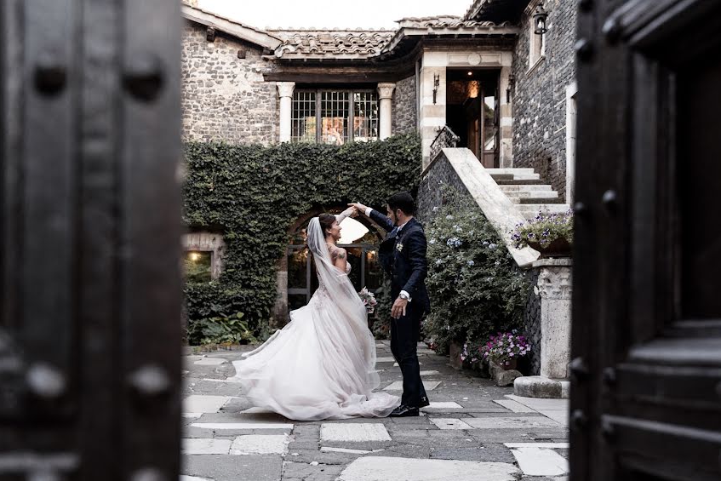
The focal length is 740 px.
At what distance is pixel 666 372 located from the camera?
1.19 m

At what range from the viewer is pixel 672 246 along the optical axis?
1.27 m

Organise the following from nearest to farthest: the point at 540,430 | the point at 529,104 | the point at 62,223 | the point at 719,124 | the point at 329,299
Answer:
the point at 62,223 → the point at 719,124 → the point at 540,430 → the point at 329,299 → the point at 529,104

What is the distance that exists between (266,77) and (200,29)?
6.57 feet

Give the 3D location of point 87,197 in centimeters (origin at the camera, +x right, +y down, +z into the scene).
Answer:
(-35, -5, 95)

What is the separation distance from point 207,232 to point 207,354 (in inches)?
165

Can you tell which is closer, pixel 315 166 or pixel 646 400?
pixel 646 400

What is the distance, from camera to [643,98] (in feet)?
4.27

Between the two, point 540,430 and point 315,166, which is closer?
point 540,430

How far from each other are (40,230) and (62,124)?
0.14m

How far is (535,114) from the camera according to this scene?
49.2 feet

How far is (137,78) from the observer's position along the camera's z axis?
965 mm

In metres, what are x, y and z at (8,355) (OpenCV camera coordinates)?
(-0.45, 0.15, 0.94)

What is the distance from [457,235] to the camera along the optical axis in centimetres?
937

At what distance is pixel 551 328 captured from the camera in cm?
735

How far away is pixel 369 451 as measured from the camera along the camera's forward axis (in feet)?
15.7

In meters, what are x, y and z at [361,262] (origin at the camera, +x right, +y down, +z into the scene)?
(0.02, 0.50, 16.80)

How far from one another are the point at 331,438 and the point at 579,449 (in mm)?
4024

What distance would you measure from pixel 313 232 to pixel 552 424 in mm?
2808

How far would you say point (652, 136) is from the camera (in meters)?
1.29

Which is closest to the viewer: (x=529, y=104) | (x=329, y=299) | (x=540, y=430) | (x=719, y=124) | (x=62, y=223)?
(x=62, y=223)

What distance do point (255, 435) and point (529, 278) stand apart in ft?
12.5

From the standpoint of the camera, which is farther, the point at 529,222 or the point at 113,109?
the point at 529,222
